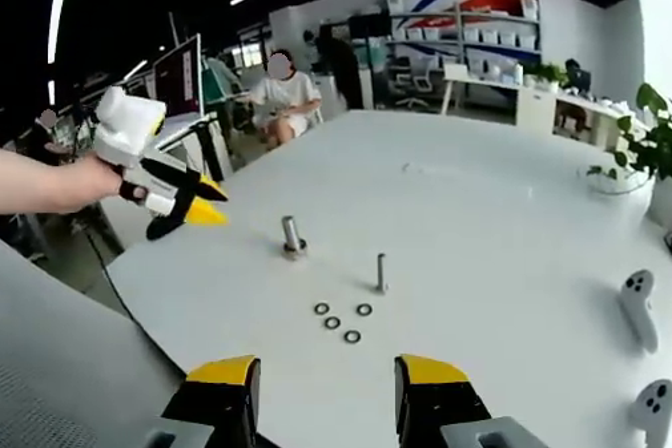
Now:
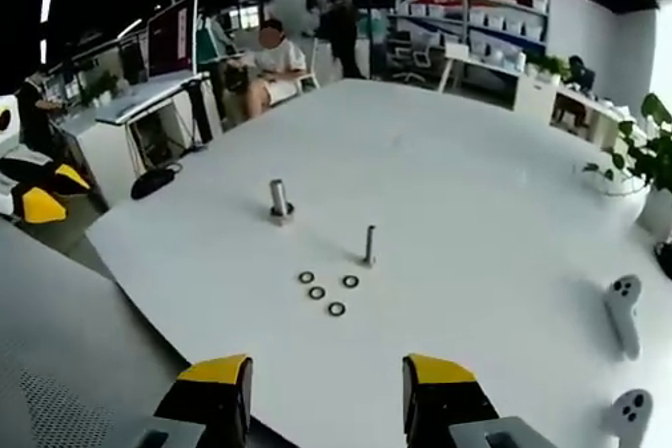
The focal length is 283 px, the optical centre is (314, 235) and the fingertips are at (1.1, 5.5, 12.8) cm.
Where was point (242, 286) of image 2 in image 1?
[259, 320]
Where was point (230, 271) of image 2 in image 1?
[247, 307]
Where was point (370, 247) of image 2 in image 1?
[382, 275]
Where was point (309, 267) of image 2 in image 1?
[323, 299]
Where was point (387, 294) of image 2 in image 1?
[401, 318]
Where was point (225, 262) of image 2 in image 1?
[241, 298]
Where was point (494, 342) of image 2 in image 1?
[508, 355]
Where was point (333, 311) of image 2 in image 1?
[349, 339]
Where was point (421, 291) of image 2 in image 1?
[433, 313]
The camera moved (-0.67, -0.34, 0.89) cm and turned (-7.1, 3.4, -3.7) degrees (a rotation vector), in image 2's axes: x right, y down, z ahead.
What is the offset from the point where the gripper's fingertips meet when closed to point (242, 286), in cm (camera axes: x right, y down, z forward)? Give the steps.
In image 1: (259, 320)
Lens distortion: small
Corrected for the turn = (259, 320) rotated by (7.1, -3.4, 3.7) degrees = (239, 280)
Shift in y = 280 − 286 = -6 px, too small to triangulate
Depth ≈ 33.0 cm
Right of the camera ≈ -8.7 cm
Down from the camera ≈ 6.2 cm
Offset = (right, down, depth) − fingertips = (-8.7, 6.2, 33.0) − (1.1, 5.5, 12.8) = (-9.8, 0.7, 20.2) cm
Between the fingers? no
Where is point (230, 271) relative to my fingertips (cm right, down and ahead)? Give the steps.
In image 1: (247, 307)
Lens distortion: small
Corrected for the turn = (247, 307) rotated by (7.1, -3.4, 3.7) degrees = (227, 267)
Shift in y = 267 − 271 = -4 px, too small to triangulate
Depth ≈ 34.8 cm
Right of the camera ≈ -10.7 cm
Down from the camera ≈ 4.6 cm
Offset = (right, down, depth) − fingertips = (-10.7, 4.6, 34.8) − (1.1, 5.5, 12.8) = (-11.8, -0.9, 22.0) cm
Between the fingers? no
